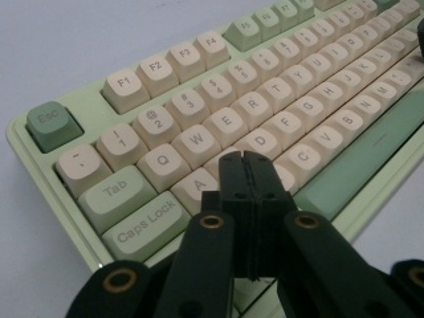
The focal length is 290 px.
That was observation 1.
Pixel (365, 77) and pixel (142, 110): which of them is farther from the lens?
Pixel (365, 77)

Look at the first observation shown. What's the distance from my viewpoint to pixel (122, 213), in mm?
114 millimetres

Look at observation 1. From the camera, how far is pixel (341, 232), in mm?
123 millimetres

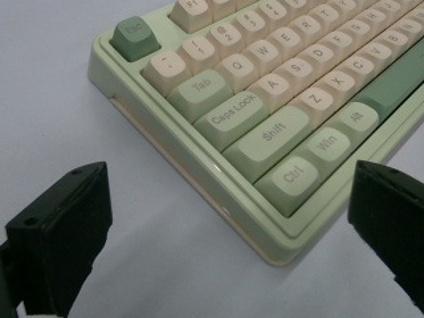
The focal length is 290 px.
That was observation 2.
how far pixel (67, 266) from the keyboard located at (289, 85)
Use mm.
119 millimetres

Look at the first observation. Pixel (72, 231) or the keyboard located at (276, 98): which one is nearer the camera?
Pixel (72, 231)

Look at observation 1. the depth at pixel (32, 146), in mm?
127 millimetres

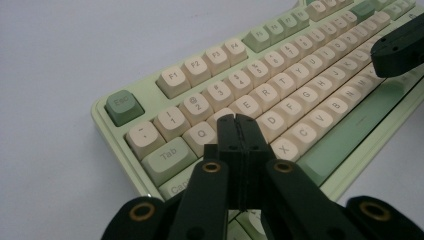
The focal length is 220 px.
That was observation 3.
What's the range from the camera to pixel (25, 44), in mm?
219 millimetres

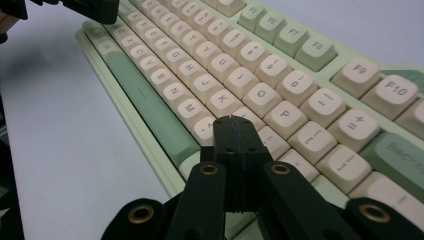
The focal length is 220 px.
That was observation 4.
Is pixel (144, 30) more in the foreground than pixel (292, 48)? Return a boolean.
False

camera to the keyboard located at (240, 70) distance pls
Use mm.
142 millimetres

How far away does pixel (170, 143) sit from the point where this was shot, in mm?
128 millimetres

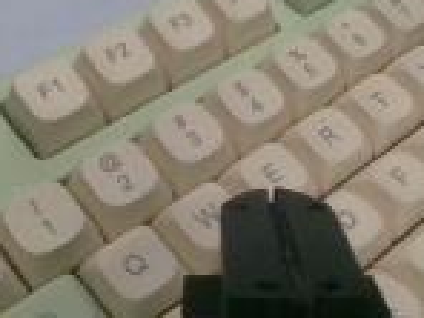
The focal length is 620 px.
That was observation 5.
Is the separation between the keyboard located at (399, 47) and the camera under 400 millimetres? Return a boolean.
True

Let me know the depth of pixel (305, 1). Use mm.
180 millimetres

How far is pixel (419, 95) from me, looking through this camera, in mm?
164 millimetres

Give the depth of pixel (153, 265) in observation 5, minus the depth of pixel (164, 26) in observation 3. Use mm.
-123 millimetres

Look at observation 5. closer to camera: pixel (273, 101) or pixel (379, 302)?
Pixel (379, 302)

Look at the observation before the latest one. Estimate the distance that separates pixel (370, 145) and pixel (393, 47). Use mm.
115 millimetres

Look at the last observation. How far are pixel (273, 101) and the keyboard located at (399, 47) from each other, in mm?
46 millimetres

